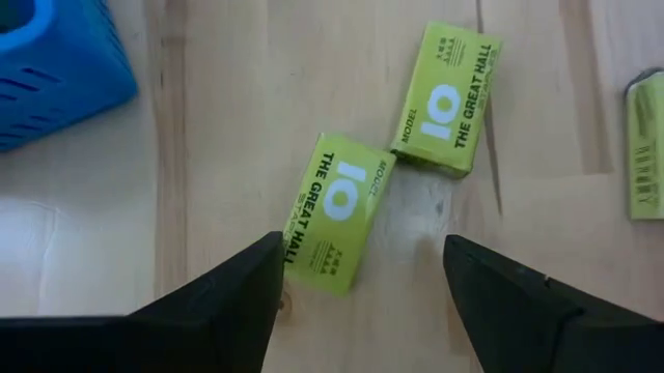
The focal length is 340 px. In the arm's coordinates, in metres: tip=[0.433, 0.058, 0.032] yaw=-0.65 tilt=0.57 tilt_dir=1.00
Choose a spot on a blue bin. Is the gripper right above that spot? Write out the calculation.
Blue bin: at (65, 70)
Spot straight below the gripper: (366, 249)
Gap right in the image: about -0.085 m
Gap up in the image: about 0.049 m
Image right, in the arm's axes = (cos(yaw), sin(yaw)) = (cos(-0.65), sin(-0.65)) = (0.796, -0.605)
Image up, in the arm's axes = (-sin(yaw), cos(yaw)) = (0.605, 0.796)
Move = gap right * image right + gap up * image up = -0.085 * (0.796, -0.605) + 0.049 * (0.605, 0.796) = (-0.038, 0.090) m
Goal = tip + move = (0.433, 0.058) + (-0.038, 0.090) = (0.395, 0.148) m
Length of the move = sqrt((-0.038)^2 + 0.090^2) = 0.098 m
Lined up (within 0.02 m)? 0.098 >= 0.02, so no
